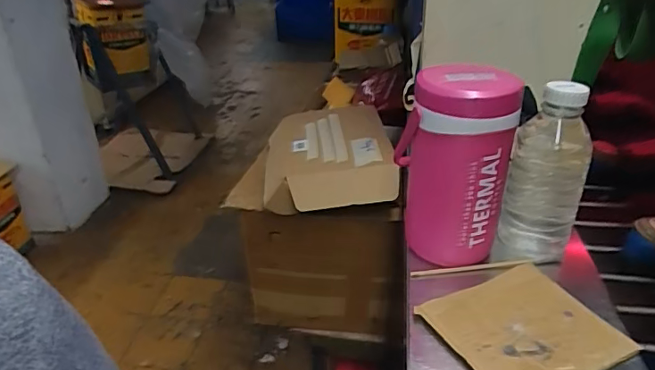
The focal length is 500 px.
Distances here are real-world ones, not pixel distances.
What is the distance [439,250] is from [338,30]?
4.679 ft

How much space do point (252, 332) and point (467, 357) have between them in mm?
1231

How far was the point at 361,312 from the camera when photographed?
3.364 ft

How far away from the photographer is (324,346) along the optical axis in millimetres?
1094

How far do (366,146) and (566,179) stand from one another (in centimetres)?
40.9

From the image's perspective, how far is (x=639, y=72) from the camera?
53.45 inches

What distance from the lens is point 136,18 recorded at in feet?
7.360

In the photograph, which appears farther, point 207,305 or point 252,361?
point 207,305

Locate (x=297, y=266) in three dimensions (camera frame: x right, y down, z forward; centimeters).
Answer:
(-6.0, 16.3, 98.7)

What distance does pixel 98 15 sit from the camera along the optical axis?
2.214 meters

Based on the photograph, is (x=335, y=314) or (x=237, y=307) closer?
(x=335, y=314)

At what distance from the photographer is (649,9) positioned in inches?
26.48

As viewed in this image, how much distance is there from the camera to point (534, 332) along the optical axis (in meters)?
0.532

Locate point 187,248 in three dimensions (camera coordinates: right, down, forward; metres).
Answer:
(-0.579, 0.265, 2.053)

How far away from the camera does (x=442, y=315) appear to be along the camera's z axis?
21.83 inches

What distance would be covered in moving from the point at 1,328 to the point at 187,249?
195.1 cm

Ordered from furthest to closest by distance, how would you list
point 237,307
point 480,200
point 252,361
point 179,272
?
point 179,272, point 237,307, point 252,361, point 480,200

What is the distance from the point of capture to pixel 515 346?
1.690 feet

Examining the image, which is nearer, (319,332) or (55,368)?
(55,368)

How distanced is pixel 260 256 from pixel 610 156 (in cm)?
68.5

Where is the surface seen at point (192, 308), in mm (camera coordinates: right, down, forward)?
(-479, 438, 1757)

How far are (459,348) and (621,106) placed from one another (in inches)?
36.57

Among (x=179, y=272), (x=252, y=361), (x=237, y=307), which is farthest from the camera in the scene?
(x=179, y=272)
